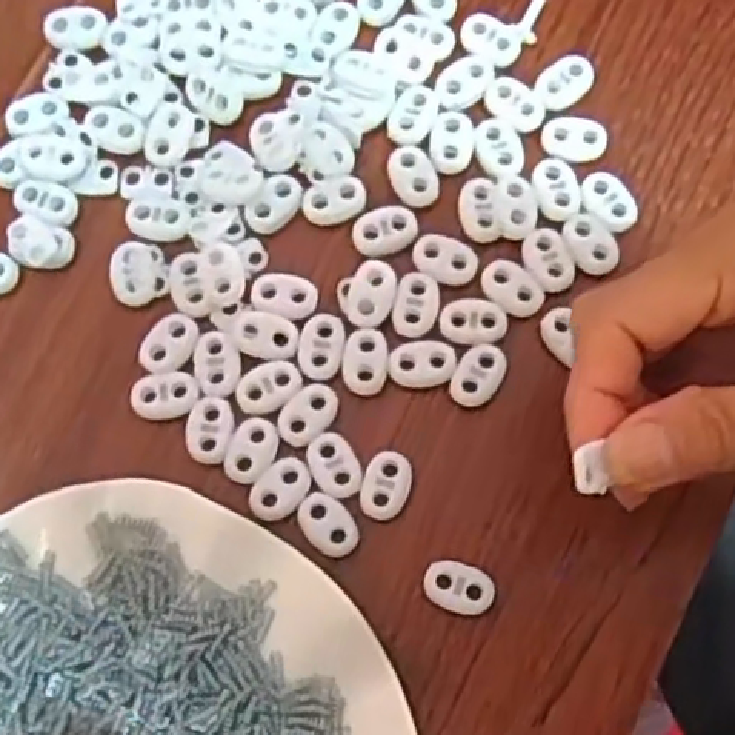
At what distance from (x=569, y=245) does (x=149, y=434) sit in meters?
0.16

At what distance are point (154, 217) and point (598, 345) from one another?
171mm

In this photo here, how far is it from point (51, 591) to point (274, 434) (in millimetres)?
86

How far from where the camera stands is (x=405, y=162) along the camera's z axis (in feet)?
1.15

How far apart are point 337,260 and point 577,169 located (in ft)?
0.29

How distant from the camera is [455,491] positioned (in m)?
0.32

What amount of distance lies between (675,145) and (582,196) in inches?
1.76

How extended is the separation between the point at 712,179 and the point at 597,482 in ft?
0.53

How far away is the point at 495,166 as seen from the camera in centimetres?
35.0

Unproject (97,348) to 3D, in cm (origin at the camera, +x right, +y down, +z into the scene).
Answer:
(-9.2, -0.6, 33.9)

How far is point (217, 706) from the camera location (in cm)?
28.6

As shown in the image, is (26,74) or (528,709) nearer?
(528,709)

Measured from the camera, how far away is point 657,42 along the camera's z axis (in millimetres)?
371

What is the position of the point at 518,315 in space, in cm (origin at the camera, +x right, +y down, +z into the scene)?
(5.2, -1.7, 33.5)

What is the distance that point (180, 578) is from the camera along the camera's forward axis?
11.66 inches

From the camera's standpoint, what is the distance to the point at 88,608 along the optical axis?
29.4cm

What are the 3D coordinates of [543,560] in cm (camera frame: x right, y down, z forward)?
(5.7, 6.3, 31.0)

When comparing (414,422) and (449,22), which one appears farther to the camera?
(449,22)

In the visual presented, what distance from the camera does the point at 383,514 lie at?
315mm

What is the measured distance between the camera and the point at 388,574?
0.31 metres

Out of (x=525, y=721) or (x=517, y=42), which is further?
(x=517, y=42)
